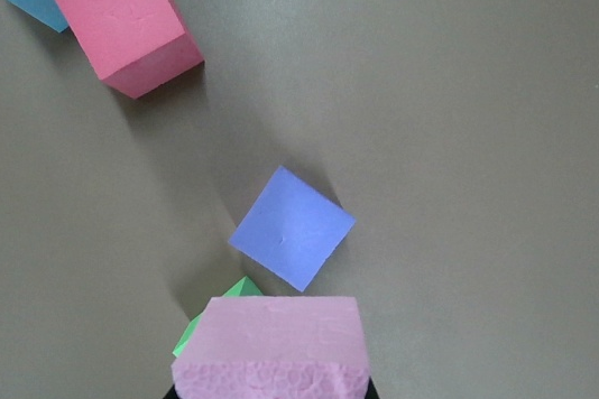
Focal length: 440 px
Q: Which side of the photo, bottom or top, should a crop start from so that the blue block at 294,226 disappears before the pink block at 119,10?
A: Bottom.
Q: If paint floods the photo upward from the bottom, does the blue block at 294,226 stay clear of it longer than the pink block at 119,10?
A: No.
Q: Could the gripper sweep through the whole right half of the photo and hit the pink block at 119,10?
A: No.
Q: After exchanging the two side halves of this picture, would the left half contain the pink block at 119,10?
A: No.
